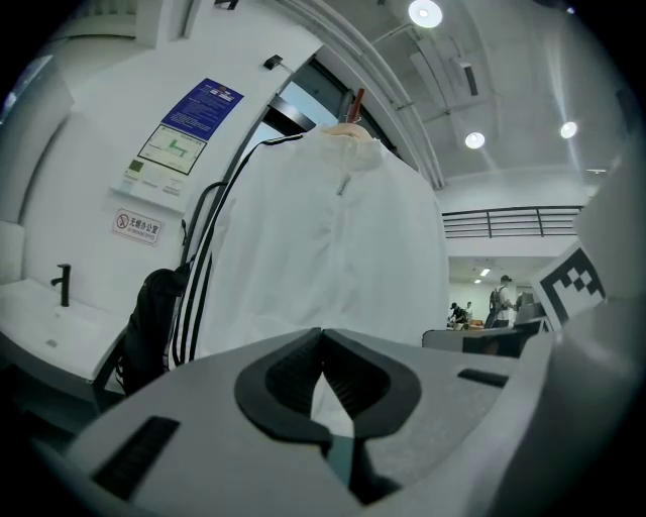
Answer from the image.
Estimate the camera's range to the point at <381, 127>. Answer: Around 2714 mm.
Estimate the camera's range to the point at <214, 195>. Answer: Around 656 mm.
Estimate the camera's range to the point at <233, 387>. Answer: Around 42 mm.
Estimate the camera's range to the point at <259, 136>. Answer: Around 1130 mm.
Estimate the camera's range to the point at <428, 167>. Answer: Around 3603 mm.
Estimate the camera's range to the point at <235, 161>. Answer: Around 920 mm.
